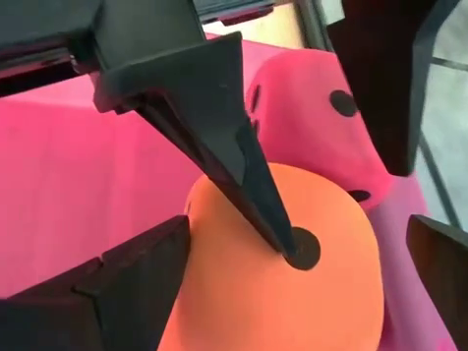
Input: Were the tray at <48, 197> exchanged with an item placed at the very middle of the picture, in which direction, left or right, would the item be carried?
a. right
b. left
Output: b
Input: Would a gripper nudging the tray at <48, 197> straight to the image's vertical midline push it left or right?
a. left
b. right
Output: b
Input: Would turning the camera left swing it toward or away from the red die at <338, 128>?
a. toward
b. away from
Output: b
